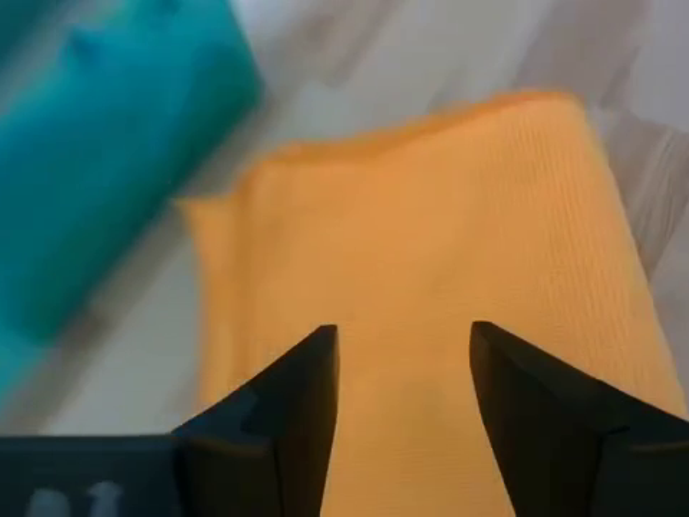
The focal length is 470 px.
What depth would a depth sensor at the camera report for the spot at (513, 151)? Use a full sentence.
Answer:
In this image, the depth of the spot at (513, 151) is roughly 16.6 cm.
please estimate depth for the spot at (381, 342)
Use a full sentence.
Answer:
Along the camera's viewing axis, the spot at (381, 342) is 15.8 cm out.
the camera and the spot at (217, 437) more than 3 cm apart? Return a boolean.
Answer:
true
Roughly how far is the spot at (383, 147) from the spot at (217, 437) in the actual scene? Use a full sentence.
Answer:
The direct distance between the spot at (383, 147) and the spot at (217, 437) works out to 14.5 cm.
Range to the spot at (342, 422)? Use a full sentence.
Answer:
The estimated depth of the spot at (342, 422) from the camera is 15.3 cm.
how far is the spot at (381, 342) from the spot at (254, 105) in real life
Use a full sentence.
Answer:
Going straight from the spot at (254, 105) to the spot at (381, 342) covers 13.9 cm.
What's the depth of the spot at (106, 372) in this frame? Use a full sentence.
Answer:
The spot at (106, 372) appears at a camera distance of 19.7 cm.
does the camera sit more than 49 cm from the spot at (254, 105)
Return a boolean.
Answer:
false
